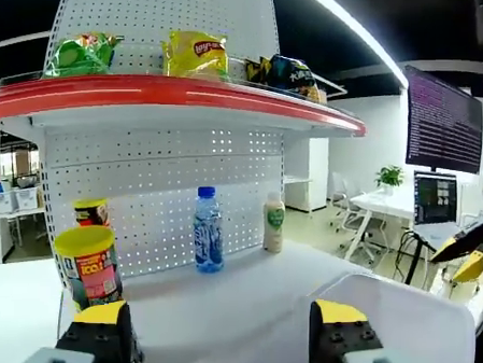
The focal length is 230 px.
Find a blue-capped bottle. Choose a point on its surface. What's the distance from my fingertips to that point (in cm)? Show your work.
Where the fingertips would meet: pixel (214, 283), depth ~ 12.4 cm
Blue-capped bottle: pixel (208, 213), depth ~ 51.3 cm
Ahead = object depth - fingertip depth = 51.3 - 12.4 = 38.9 cm
Right of the fingertips ~ -2.2 cm
Down from the fingertips ~ -1.0 cm
Straight-line distance = sqrt(ahead**2 + right**2 + down**2) = sqrt(38.9**2 + (-2.2)**2 + (-1.0)**2) = 39.0 cm
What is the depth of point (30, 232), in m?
3.133
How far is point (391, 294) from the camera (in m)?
0.299
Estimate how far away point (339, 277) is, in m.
0.360
